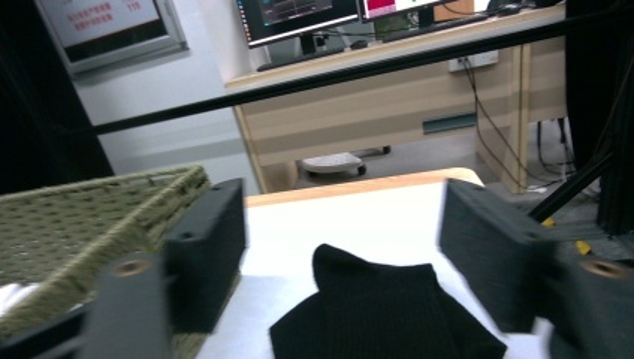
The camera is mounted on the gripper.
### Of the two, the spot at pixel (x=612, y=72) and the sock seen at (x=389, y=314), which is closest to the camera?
sock seen at (x=389, y=314)

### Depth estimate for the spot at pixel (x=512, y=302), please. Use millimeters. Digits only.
70

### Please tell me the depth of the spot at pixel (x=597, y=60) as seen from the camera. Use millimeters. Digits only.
1007

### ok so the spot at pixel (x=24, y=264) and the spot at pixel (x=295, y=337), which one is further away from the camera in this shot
spot at pixel (x=24, y=264)

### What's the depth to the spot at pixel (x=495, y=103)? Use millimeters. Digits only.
1336

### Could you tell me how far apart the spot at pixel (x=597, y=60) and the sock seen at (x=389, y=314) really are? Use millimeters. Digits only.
1232

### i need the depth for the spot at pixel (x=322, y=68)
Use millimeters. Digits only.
1387

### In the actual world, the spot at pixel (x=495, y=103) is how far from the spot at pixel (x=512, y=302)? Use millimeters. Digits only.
1484

